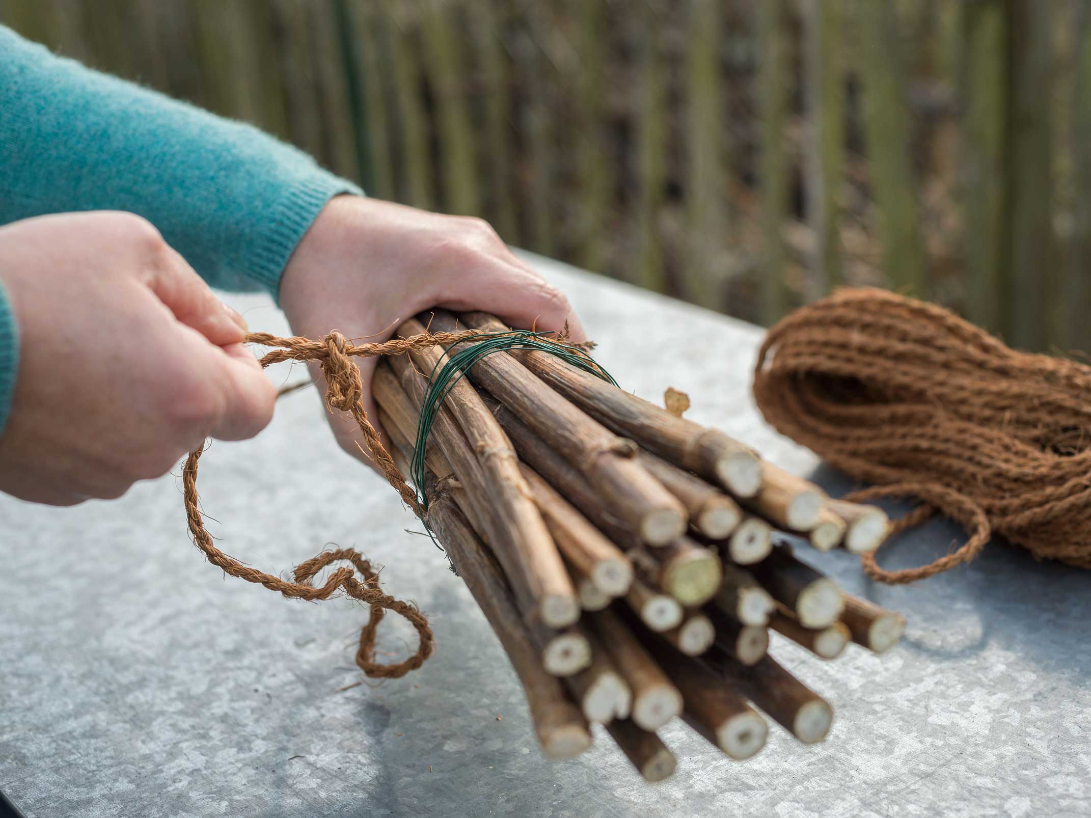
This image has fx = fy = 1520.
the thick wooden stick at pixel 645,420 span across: 1.2cm
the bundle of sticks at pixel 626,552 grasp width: 9.5cm
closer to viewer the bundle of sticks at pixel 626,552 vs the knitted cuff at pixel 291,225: the bundle of sticks
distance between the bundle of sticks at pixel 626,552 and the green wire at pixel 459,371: 11.8cm
